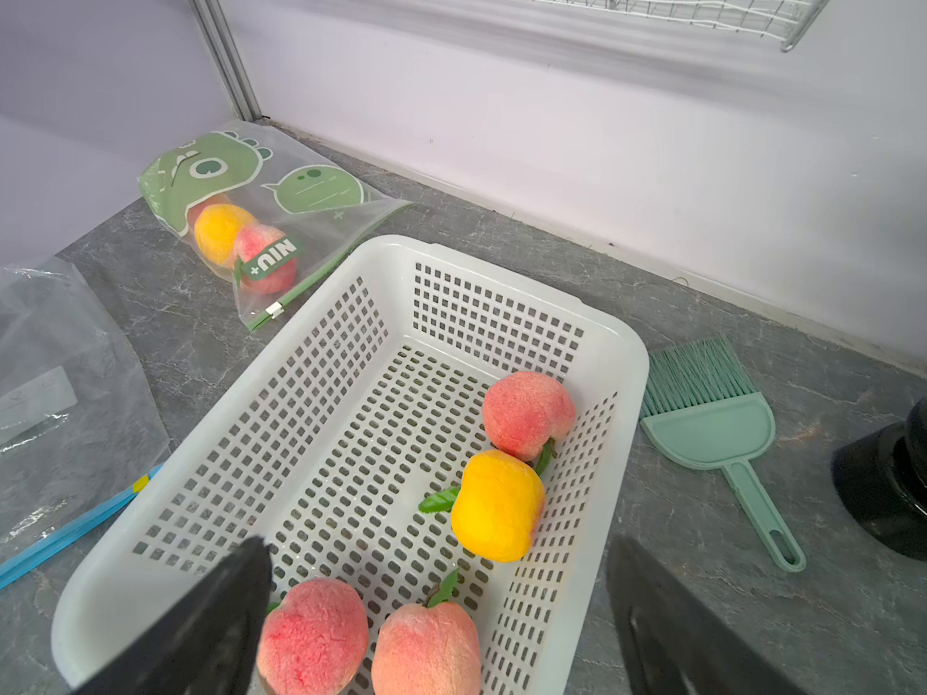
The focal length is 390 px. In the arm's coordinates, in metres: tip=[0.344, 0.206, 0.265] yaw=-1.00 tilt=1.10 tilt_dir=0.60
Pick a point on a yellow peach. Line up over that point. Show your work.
Yellow peach: at (497, 506)
Going straight down, the gripper lands at: (452, 618)
Offset right in the picture ≈ 0.033 m
Offset up in the picture ≈ 0.060 m
Picture right, in the arm's axes = (cos(yaw), sin(yaw)) = (cos(-1.00), sin(-1.00)) = (0.540, -0.841)
Picture up, in the arm's axes = (-sin(yaw), cos(yaw)) = (0.841, 0.540)
Move = offset right · picture right + offset up · picture up = 0.033 · (0.540, -0.841) + 0.060 · (0.841, 0.540) = (0.068, 0.005) m
Goal = tip + move = (0.344, 0.206) + (0.068, 0.005) = (0.412, 0.211) m
Distance to move = √(0.068² + 0.005²) = 0.068 m
Lined up before the move (within 0.02 m)? 0.068 ≥ 0.02, so no
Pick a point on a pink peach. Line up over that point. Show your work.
Pink peach: at (527, 411)
Going straight down, the gripper lands at: (452, 618)
Offset right in the picture ≈ 0.062 m
Offset up in the picture ≈ 0.126 m
Picture right, in the arm's axes = (cos(yaw), sin(yaw)) = (cos(-1.00), sin(-1.00)) = (0.540, -0.841)
Picture up, in the arm's axes = (-sin(yaw), cos(yaw)) = (0.841, 0.540)
Move = offset right · picture right + offset up · picture up = 0.062 · (0.540, -0.841) + 0.126 · (0.841, 0.540) = (0.139, 0.016) m
Goal = tip + move = (0.344, 0.206) + (0.139, 0.016) = (0.483, 0.222) m
Distance to move = √(0.139² + 0.016²) = 0.140 m
Lined up before the move (within 0.02 m)? 0.140 ≥ 0.02, so no
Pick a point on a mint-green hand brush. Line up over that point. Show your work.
Mint-green hand brush: at (709, 425)
Going straight down, the gripper lands at: (452, 618)
Offset right in the picture ≈ 0.239 m
Offset up in the picture ≈ 0.145 m
Picture right, in the arm's axes = (cos(yaw), sin(yaw)) = (cos(-1.00), sin(-1.00)) = (0.540, -0.841)
Picture up, in the arm's axes = (-sin(yaw), cos(yaw)) = (0.841, 0.540)
Move = offset right · picture right + offset up · picture up = 0.239 · (0.540, -0.841) + 0.145 · (0.841, 0.540) = (0.251, -0.123) m
Goal = tip + move = (0.344, 0.206) + (0.251, -0.123) = (0.595, 0.083) m
Distance to move = √(0.251² + (-0.123)²) = 0.280 m
Lined up before the move (within 0.02 m)? 0.280 ≥ 0.02, so no
